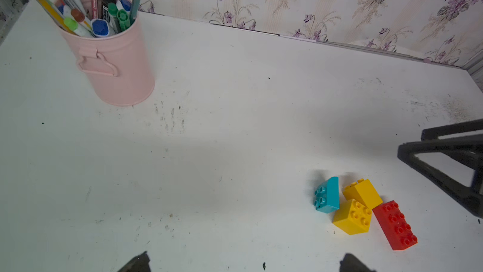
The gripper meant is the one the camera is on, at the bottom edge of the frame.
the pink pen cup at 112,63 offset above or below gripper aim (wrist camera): 6 centimeters up
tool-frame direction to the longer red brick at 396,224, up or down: Down
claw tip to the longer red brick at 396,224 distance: 33 centimeters
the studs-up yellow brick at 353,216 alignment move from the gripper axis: 15 centimeters right; 12 centimeters down
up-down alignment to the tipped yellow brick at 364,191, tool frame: 11 centimeters down
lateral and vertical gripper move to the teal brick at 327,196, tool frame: 12 centimeters right; 10 centimeters down
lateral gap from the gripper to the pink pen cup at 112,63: 17 centimeters left
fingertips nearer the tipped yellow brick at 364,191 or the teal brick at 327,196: The teal brick
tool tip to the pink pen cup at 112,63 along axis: 22 centimeters
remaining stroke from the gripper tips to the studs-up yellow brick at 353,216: 15 centimeters
